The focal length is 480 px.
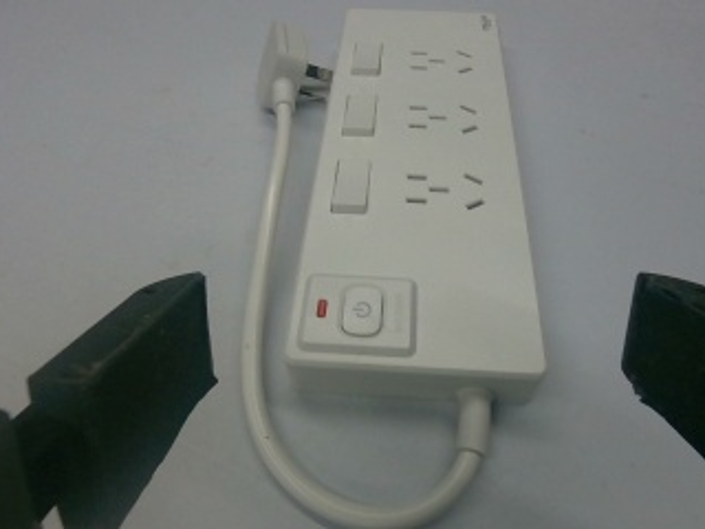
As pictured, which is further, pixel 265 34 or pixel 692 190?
pixel 265 34

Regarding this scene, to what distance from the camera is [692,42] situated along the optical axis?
284 millimetres

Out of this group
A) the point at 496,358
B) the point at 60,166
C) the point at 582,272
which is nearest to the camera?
the point at 496,358

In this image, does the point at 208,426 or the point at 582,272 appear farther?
the point at 582,272

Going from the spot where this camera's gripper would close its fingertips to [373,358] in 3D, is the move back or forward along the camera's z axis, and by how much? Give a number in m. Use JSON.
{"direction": "forward", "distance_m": 0.042}

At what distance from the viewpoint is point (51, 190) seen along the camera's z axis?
23.4cm

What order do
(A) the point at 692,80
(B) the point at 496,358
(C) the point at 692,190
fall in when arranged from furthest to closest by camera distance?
(A) the point at 692,80 → (C) the point at 692,190 → (B) the point at 496,358

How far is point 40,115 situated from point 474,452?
0.28m

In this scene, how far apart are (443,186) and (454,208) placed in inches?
0.48

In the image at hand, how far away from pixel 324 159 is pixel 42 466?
162 millimetres

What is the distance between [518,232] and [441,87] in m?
0.09

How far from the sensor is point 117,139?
0.25m

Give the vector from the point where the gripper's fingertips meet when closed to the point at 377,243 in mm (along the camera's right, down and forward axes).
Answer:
(-4, -14, 67)

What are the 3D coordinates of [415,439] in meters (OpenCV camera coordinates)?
(0.022, 0.060, 0.163)

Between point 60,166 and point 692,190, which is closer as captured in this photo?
point 692,190

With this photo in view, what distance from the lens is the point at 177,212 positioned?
223mm

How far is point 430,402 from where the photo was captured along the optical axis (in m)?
0.17

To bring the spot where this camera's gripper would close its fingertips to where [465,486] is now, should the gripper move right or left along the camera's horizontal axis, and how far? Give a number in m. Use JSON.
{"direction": "right", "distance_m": 0.022}

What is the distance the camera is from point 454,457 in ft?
0.52

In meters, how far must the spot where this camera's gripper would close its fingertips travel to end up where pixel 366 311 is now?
0.05

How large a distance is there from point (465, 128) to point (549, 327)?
93 millimetres

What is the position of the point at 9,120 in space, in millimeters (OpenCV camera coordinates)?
(-185, -78, 264)

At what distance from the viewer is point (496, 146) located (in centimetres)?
20.5

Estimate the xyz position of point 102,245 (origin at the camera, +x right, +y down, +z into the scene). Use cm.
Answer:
(-11.0, -0.8, 21.4)

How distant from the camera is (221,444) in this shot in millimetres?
165

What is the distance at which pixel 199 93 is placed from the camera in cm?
27.2

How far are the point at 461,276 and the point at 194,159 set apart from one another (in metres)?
0.15
